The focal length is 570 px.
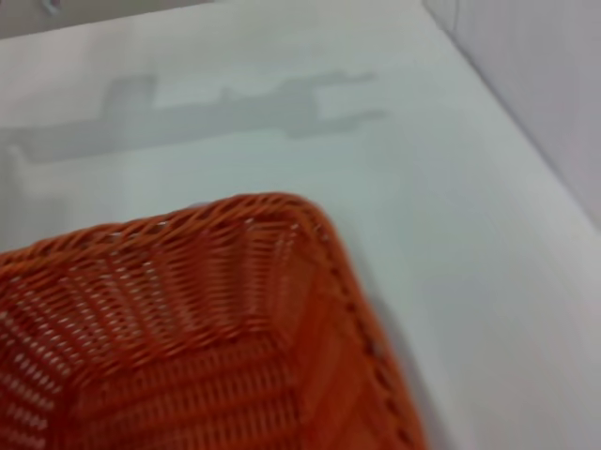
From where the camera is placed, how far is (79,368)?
392mm

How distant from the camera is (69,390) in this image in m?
0.388
